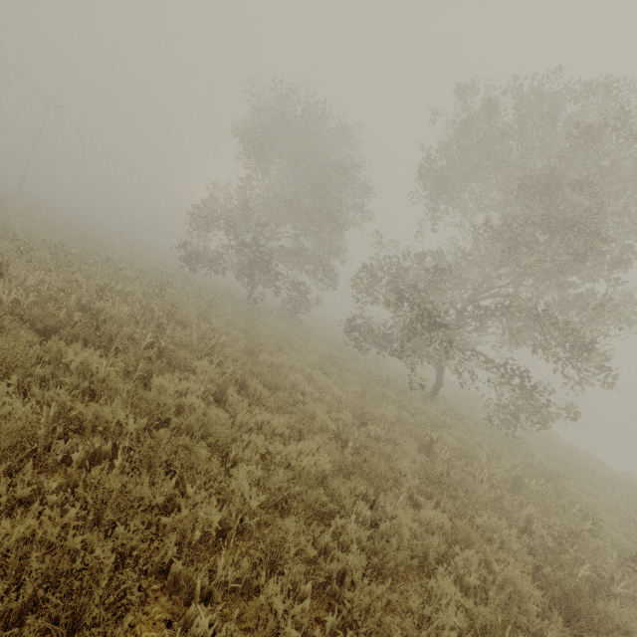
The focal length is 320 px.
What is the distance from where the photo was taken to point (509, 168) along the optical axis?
12477 mm

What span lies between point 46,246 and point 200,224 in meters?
7.49

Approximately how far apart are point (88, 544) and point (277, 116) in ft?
68.0

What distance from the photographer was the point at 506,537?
4.97m

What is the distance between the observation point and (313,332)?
73.5ft

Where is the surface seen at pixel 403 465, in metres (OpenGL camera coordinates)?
(1.68, -2.89, -6.27)

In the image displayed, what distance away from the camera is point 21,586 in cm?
229

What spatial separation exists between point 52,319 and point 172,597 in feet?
17.4

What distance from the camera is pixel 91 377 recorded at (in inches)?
197

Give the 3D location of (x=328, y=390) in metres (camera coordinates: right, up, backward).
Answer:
(0.32, -2.21, -9.76)

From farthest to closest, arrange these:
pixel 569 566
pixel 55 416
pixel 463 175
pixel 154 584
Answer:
pixel 463 175 → pixel 569 566 → pixel 55 416 → pixel 154 584

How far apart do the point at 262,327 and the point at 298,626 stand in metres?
12.0

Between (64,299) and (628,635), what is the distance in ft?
36.9

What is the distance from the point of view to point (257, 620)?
2.86 m

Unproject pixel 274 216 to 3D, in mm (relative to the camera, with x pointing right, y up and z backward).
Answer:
(-3411, 7858, -24531)

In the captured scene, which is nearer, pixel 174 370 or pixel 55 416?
pixel 55 416

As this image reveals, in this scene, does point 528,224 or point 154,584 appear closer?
point 154,584

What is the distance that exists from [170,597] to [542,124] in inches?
626

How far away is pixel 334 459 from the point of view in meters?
5.65

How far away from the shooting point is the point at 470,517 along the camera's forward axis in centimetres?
559

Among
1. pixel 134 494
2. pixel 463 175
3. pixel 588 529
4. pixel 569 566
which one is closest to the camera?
pixel 134 494

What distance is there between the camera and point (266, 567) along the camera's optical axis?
3199mm

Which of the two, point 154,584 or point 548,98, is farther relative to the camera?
point 548,98
